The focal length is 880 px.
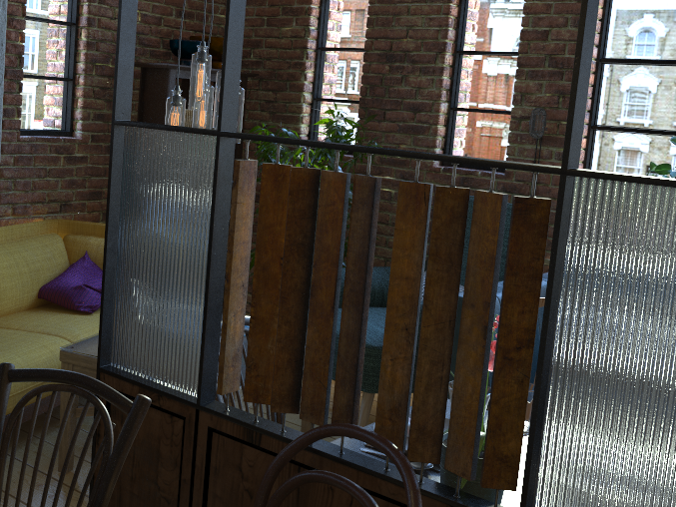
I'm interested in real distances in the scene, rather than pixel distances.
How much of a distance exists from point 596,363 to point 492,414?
0.63 feet

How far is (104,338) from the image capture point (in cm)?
208

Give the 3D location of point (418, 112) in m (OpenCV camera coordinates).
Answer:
(0.44, -0.79, 4.94)

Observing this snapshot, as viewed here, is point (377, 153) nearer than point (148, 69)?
Yes

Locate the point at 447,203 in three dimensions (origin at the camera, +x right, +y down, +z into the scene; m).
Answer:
(0.19, -0.09, 1.56)

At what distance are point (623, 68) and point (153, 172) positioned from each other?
10.8 ft

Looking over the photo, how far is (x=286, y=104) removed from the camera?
543 cm

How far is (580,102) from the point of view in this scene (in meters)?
1.43

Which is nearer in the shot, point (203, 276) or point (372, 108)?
point (203, 276)

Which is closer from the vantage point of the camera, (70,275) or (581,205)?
(581,205)

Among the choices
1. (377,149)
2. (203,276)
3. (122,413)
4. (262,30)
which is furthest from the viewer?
(262,30)

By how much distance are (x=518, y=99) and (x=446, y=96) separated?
0.46 meters

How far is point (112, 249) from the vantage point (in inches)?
80.9

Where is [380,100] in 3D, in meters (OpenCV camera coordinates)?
(0.24, -0.88, 5.06)

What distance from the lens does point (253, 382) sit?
1.83 meters

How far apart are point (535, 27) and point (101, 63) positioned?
2.36 metres

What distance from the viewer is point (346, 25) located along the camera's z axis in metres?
5.30

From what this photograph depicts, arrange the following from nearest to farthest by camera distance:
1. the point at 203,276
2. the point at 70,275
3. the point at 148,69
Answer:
the point at 203,276 < the point at 70,275 < the point at 148,69

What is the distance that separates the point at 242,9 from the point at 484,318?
2.66 feet

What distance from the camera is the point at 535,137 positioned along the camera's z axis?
4.56 metres

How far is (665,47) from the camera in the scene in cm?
449

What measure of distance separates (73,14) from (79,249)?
1328 millimetres

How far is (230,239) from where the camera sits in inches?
71.4
